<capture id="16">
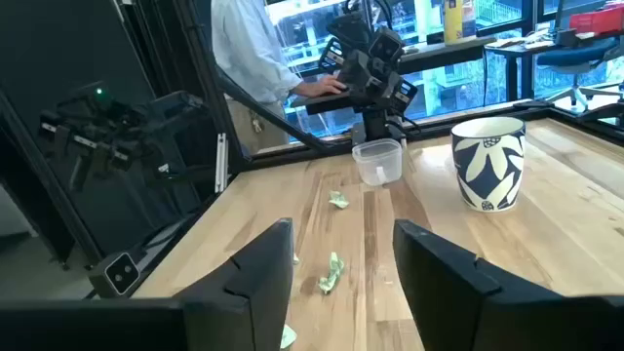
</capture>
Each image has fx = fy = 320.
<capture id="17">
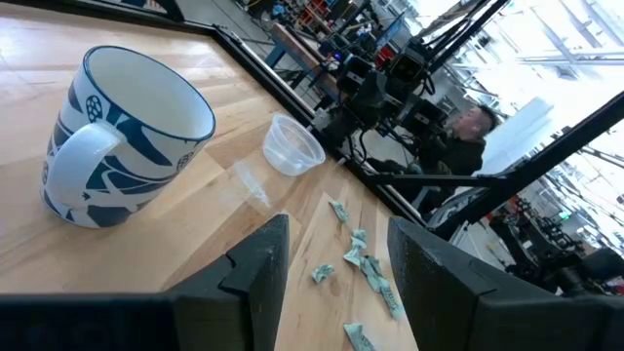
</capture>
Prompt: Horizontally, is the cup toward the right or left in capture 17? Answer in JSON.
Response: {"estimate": "left"}

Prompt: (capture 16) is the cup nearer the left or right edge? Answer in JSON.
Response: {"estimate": "right"}

